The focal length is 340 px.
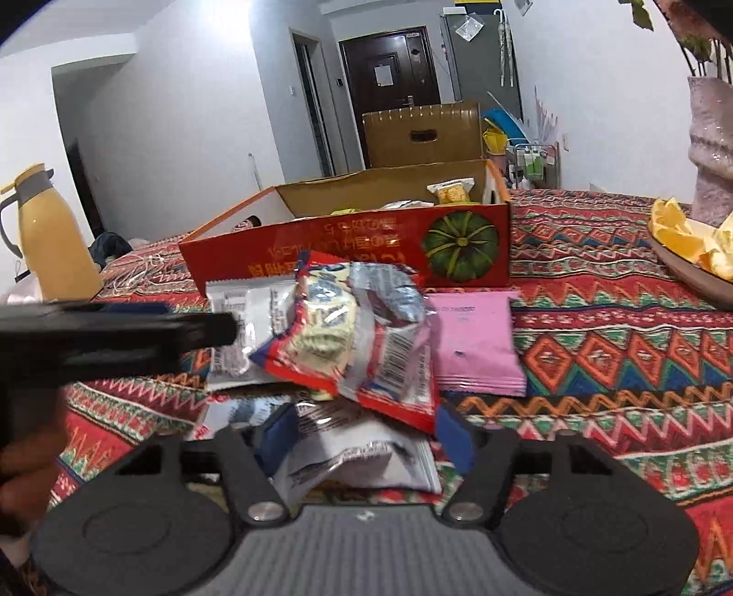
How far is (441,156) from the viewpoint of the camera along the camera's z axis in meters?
0.976

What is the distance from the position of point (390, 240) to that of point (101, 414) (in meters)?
0.284

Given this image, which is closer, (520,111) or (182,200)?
(520,111)

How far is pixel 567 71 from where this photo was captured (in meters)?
0.997

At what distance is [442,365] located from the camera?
18.4 cm

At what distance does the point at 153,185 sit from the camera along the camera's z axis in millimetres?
2816

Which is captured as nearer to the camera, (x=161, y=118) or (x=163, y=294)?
(x=163, y=294)

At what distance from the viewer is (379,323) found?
0.168 meters

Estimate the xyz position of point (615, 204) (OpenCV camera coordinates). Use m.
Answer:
(0.375, -0.192, 0.390)

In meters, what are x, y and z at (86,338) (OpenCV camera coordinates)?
(-0.094, 0.002, 0.085)

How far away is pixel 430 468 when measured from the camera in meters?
0.143

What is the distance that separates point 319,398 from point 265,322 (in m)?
0.075

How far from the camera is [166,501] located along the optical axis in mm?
51

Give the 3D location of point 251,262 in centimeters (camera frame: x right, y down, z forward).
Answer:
(-11.1, -6.4, 30.6)

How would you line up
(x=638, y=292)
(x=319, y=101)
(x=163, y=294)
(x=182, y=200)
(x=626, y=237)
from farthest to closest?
(x=319, y=101) → (x=182, y=200) → (x=163, y=294) → (x=626, y=237) → (x=638, y=292)

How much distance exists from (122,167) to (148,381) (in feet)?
13.182

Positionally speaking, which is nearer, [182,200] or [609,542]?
[609,542]

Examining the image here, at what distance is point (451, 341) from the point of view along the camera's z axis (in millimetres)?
189

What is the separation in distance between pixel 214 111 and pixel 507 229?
3063mm

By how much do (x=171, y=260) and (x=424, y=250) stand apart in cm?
48.2

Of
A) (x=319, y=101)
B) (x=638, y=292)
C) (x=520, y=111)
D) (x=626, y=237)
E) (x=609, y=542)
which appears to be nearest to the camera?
(x=609, y=542)

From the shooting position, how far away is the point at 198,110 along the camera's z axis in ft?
7.413

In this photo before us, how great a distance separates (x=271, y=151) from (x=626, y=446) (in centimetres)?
290.6
